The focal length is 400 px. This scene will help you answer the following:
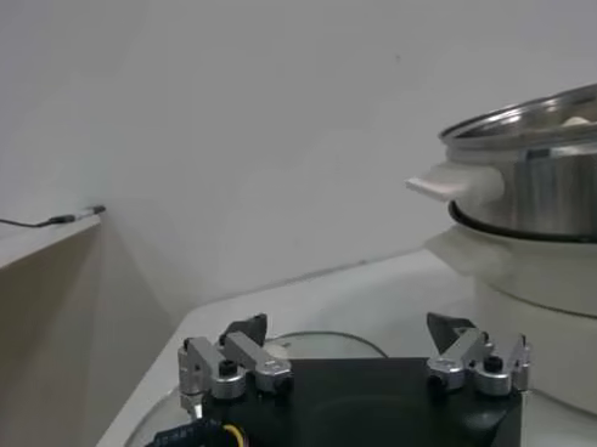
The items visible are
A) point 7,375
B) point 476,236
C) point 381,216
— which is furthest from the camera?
point 7,375

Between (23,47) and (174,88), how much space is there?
232mm

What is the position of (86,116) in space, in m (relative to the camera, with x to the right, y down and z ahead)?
(-0.340, -0.173, 0.667)

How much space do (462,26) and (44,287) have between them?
0.84 meters

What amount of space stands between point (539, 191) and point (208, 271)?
1.941ft

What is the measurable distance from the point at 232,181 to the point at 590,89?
51.3 centimetres

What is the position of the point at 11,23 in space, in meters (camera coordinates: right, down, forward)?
(-0.432, -0.301, 0.634)

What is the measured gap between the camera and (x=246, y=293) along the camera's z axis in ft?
2.43

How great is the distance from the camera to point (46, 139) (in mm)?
680

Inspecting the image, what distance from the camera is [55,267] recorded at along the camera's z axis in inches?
29.07

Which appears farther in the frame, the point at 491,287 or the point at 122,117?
the point at 122,117

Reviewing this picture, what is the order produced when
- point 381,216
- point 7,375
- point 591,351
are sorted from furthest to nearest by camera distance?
point 7,375
point 381,216
point 591,351

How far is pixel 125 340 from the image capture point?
2.543 feet

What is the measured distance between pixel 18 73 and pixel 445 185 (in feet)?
2.26

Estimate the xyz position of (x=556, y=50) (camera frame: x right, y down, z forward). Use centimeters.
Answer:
(41.0, -27.5, 60.4)

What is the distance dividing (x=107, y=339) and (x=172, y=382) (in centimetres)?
33.1

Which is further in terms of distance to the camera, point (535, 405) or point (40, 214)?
point (40, 214)

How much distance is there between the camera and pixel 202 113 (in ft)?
2.16

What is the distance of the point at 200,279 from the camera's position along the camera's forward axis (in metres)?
0.74

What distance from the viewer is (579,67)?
0.61 metres

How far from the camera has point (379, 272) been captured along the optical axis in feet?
2.12

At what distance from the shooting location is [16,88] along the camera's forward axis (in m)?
0.66

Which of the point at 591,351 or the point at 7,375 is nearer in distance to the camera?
the point at 591,351
